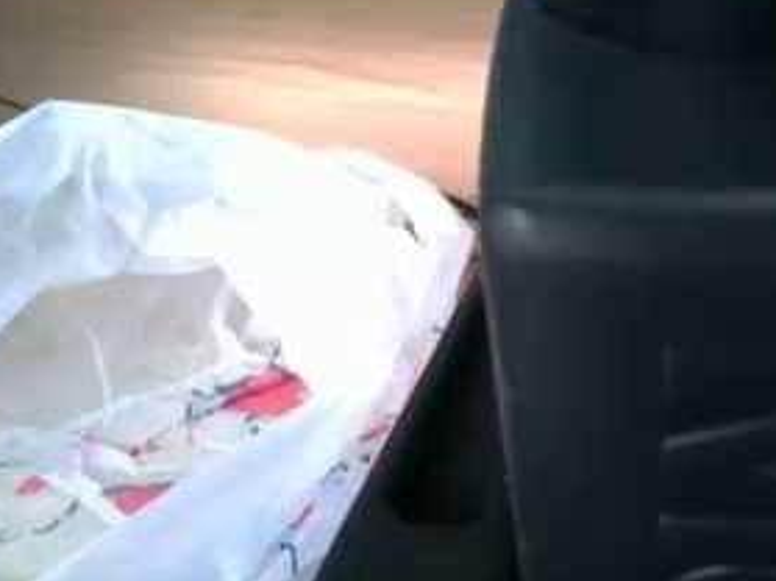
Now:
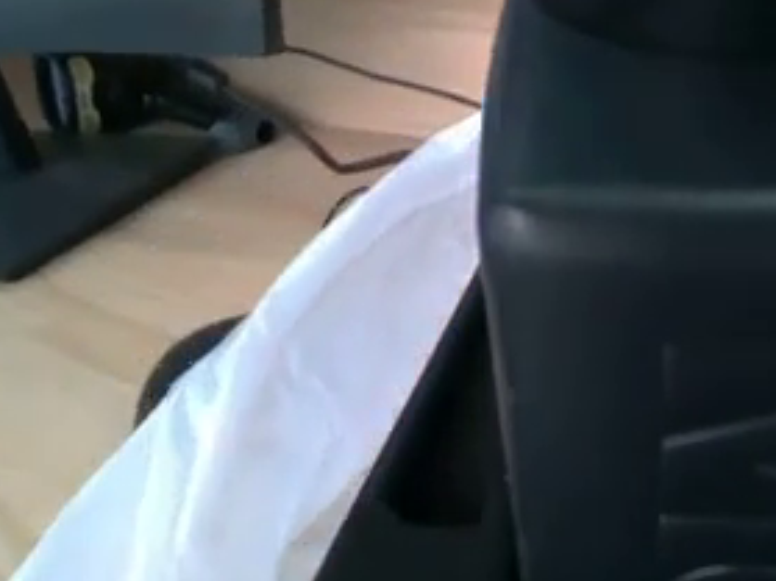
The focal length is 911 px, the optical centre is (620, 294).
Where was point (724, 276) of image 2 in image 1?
on the gripper
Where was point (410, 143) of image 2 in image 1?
hidden
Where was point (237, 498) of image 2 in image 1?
out of view
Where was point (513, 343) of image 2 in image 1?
on the gripper
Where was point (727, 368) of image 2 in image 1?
on the gripper
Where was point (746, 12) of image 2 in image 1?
on the gripper
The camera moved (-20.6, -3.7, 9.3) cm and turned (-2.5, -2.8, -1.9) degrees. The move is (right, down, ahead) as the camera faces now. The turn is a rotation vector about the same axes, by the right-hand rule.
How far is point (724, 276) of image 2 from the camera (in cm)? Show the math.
In image 1: it moves with the camera, so can't triangulate
Depth by eye: about 5.0 cm
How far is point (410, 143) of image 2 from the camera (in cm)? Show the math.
In image 1: hidden, so can't triangulate
Depth by eye: about 60.2 cm
